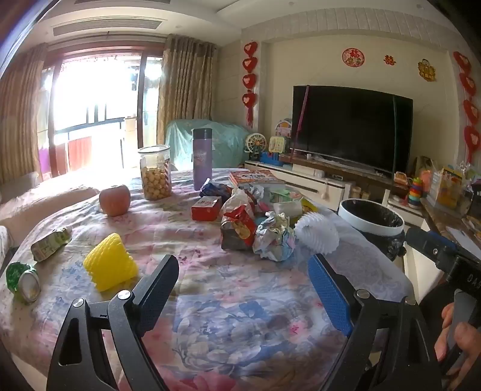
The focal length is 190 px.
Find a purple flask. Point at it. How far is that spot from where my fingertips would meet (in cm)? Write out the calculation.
Where the fingertips would meet: pixel (242, 258), depth ~ 13.1 cm
Purple flask: pixel (202, 158), depth ~ 53.1 cm
Forward = object depth - fingertip depth = 53.1 - 13.1 = 40.0 cm
Right of the fingertips ~ -11.8 cm
Down from the fingertips ~ -18.3 cm
Straight-line distance = sqrt(forward**2 + right**2 + down**2) = sqrt(40.0**2 + (-11.8)**2 + (-18.3)**2) = 45.5 cm
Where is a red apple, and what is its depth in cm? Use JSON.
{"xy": [115, 199], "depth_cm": 35.4}
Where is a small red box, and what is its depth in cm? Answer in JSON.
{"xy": [207, 207], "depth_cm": 37.0}
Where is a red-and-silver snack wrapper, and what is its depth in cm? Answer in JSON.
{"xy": [238, 228], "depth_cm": 27.8}
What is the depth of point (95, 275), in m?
0.159
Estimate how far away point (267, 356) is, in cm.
13.0
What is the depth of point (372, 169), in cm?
128.6
